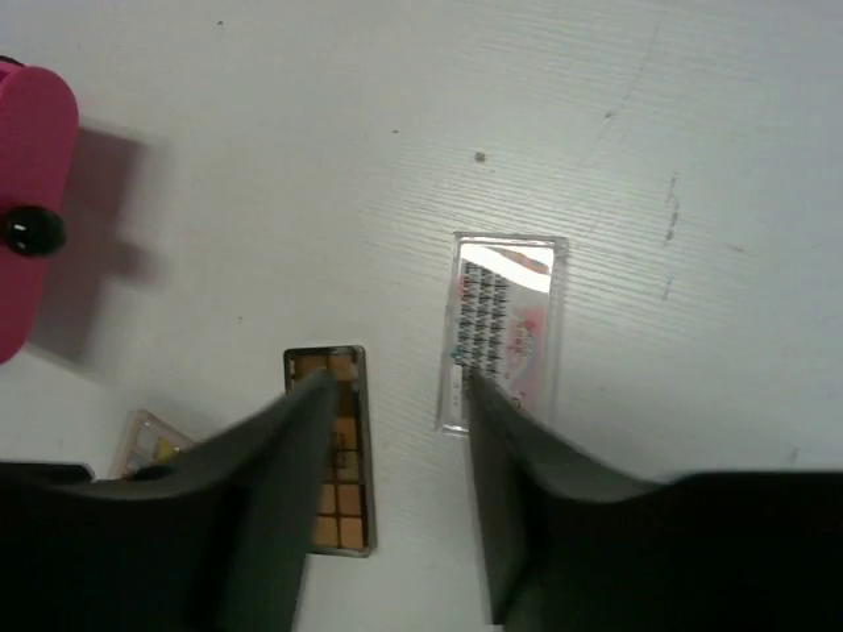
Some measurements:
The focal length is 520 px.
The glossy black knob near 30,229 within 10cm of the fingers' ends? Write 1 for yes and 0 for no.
0

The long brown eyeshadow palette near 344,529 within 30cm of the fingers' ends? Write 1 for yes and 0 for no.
1

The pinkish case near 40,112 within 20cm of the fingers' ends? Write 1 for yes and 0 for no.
0

